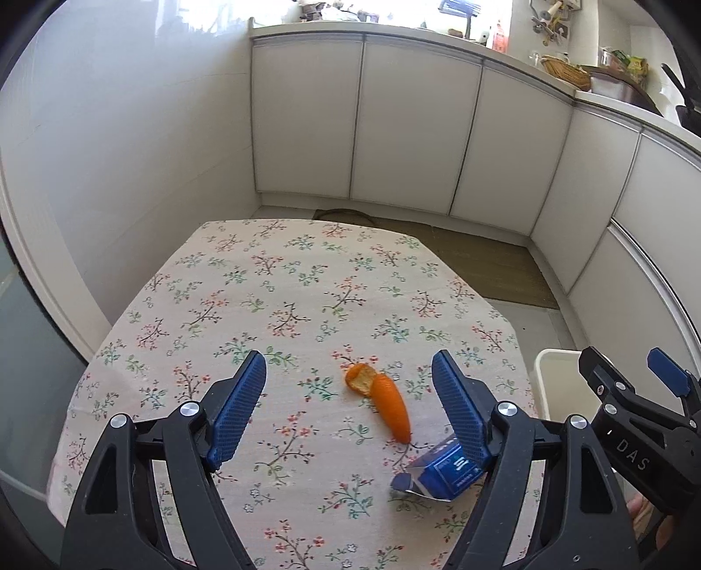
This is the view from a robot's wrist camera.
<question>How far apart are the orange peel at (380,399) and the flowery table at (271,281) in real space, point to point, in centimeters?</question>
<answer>Just about 23.2 centimeters.</answer>
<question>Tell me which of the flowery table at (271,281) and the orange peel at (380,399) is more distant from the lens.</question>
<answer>Looks like the flowery table.</answer>
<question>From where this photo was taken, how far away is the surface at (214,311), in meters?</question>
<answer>That's 0.345 meters.</answer>
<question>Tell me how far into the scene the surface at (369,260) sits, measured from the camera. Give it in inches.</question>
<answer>I'd say 17.6 inches.</answer>
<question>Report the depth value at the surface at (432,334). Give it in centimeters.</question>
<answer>Roughly 35.2 centimeters from the viewpoint.</answer>
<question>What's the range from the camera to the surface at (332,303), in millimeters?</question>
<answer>Estimated at 374 millimeters.</answer>
